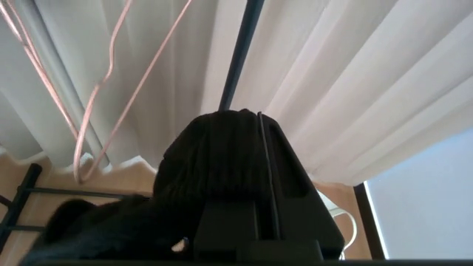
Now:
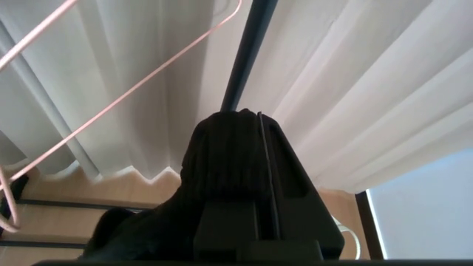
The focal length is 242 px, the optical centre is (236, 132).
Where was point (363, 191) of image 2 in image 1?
[361, 183]
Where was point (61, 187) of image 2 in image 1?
[73, 177]
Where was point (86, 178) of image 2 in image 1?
[97, 168]
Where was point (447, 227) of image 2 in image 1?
[440, 212]
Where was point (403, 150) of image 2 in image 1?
[396, 138]
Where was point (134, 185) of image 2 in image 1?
[141, 175]
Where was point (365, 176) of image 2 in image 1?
[363, 167]
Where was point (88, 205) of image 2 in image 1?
[98, 194]
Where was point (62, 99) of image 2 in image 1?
[80, 86]
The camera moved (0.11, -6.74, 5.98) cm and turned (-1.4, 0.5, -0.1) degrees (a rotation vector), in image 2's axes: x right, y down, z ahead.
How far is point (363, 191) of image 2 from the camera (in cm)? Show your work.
Same point in image 1: (361, 183)
Lens distortion: small
Corrected for the turn = (361, 183) rotated by (1.4, -0.5, 0.1) degrees = (358, 177)
Shift in y = 177 − 191 = -14 px
Pixels from centre = 177 − 132 = 45 px
Depth = (focal length × move down − pixels from centre × move ahead) / shift = (242 × (-6.74) − 45 × 5.98) / (-14) = (-1631.08 − 269.1) / (-14) = -1900.18 / (-14) = 135.7 cm
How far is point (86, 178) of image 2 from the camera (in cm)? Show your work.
Same point in image 1: (97, 168)
Lens distortion: small
Corrected for the turn = (97, 168) rotated by (1.4, -0.5, 0.1) degrees = (95, 162)
Shift in y = 162 − 178 = -16 px
Pixels from centre = 162 − 132 = 30 px
Depth = (focal length × move down − pixels from centre × move ahead) / shift = (242 × (-6.74) − 30 × 5.98) / (-16) = (-1631.08 − 179.4) / (-16) = -1810.48 / (-16) = 113.2 cm
